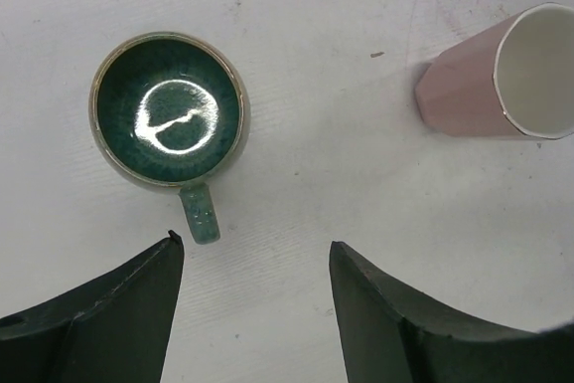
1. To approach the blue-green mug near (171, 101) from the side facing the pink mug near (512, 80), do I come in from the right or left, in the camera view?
right
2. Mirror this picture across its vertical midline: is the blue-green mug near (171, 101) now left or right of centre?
right
